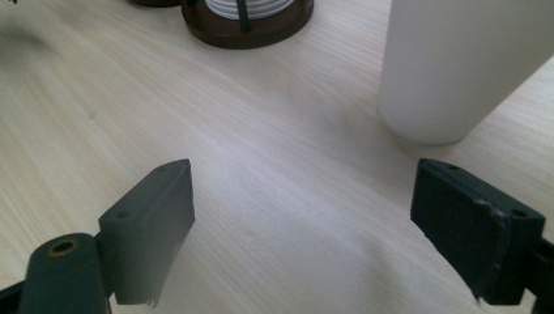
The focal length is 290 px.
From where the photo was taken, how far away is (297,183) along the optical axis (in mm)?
146

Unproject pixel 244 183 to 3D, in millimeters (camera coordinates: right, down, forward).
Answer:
(-17, 14, 149)

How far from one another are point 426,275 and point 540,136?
10.1 cm

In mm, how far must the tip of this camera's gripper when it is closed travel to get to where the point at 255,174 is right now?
44

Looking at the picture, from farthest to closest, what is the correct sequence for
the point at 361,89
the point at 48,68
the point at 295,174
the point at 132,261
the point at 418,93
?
the point at 48,68 > the point at 361,89 > the point at 295,174 > the point at 418,93 > the point at 132,261

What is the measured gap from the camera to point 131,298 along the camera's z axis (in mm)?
65

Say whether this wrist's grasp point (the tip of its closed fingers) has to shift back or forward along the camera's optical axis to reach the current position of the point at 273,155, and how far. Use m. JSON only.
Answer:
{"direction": "forward", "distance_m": 0.045}

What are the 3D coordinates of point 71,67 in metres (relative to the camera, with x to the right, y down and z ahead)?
(-0.158, -0.068, 0.216)

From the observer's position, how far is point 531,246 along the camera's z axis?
6.3 centimetres

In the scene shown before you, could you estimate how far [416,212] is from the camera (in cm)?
9.4

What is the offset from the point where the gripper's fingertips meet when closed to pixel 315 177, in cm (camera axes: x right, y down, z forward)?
(1.1, 0.4, 3.5)

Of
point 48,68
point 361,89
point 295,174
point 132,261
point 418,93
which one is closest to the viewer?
point 132,261

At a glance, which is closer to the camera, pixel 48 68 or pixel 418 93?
pixel 418 93

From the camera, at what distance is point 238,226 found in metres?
0.137

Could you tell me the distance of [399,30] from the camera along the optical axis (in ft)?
0.374

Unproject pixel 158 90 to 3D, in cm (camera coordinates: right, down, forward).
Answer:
(-8.0, -4.5, 19.3)

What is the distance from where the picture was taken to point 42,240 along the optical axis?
14.2 centimetres

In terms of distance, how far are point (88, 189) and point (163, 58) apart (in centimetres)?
10.9

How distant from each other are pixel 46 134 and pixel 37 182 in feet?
0.121

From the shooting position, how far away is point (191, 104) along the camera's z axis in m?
0.183

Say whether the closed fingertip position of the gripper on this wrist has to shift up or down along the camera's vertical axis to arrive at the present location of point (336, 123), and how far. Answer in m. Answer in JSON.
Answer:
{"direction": "up", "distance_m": 0.026}

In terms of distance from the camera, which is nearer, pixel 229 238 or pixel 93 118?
pixel 229 238

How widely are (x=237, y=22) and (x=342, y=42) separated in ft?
0.257

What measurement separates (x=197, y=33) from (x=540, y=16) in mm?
196

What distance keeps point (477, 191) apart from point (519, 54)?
5.5 cm

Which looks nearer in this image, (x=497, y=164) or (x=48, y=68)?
(x=497, y=164)

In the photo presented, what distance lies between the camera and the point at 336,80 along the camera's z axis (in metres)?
0.183
